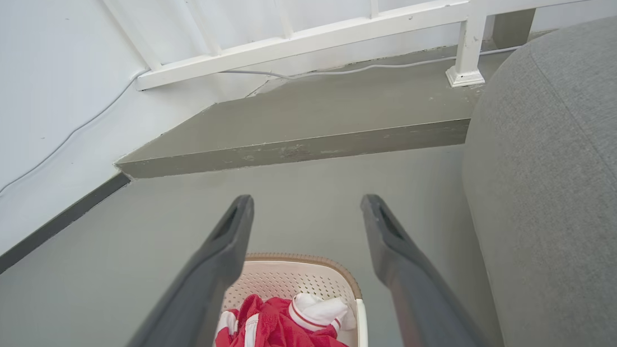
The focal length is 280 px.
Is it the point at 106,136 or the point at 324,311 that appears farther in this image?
the point at 106,136

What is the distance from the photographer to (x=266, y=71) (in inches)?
35.81

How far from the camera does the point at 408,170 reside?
24.52 inches

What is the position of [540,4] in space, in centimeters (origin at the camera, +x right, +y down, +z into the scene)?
(44.9, -32.8, 53.0)

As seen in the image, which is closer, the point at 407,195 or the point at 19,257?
the point at 407,195

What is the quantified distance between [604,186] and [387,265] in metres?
0.214

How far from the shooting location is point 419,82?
71.6 cm

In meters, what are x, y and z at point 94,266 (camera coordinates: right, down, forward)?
(-0.555, 0.242, 0.673)

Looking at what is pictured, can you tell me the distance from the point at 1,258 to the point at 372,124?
3.758ft

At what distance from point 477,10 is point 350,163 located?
0.404m

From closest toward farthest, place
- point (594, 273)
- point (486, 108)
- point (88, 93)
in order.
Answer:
1. point (594, 273)
2. point (486, 108)
3. point (88, 93)

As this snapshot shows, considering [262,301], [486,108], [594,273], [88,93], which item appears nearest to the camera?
[594,273]

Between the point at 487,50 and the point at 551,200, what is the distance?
2.227 feet

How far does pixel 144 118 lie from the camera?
823 millimetres

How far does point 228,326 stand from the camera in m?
0.434

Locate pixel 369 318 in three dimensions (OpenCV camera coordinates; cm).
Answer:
(9.9, 23.3, 43.7)

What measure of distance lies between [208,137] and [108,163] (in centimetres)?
33.9

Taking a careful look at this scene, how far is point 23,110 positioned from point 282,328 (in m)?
0.816

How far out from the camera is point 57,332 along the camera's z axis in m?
0.568

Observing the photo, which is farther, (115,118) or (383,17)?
(115,118)

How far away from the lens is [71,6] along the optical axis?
1.978 feet

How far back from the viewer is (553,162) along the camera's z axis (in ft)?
0.762

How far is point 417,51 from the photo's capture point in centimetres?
83.3
